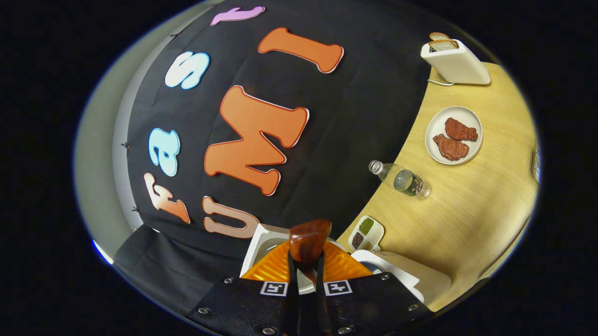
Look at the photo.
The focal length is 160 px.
(1) Which is further into the scene, the spoon at [310, 240] or the spot at [216, 229]?
Solution: spot at [216, 229]
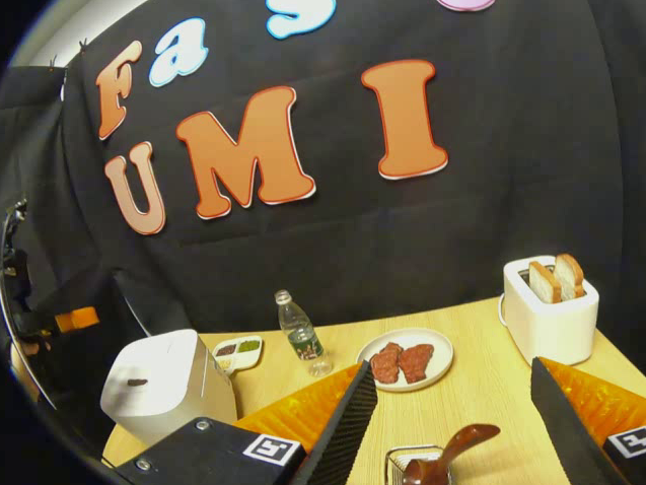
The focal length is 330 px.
(2) Which is further into the scene, the spot at [296, 163] or the spot at [230, 260]?
Solution: spot at [230, 260]
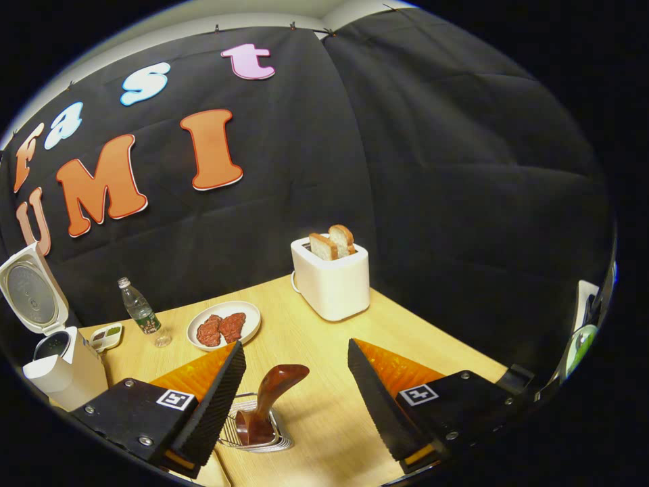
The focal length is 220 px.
(3) Which is further into the scene, the wooden table at [330, 405] or the spot at [237, 247]?
Solution: spot at [237, 247]
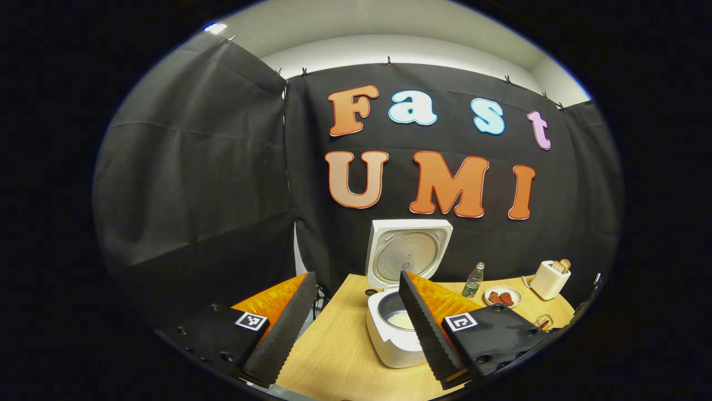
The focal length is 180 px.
(4) Which is further into the scene, the spot at [289, 260] or the spot at [492, 282]?
Solution: spot at [289, 260]
